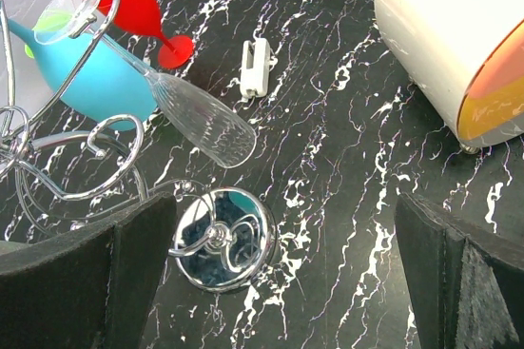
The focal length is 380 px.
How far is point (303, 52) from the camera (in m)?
0.611
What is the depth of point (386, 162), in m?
0.498
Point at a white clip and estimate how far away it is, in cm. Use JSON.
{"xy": [257, 53], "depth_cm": 59.9}
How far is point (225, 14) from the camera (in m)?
0.698
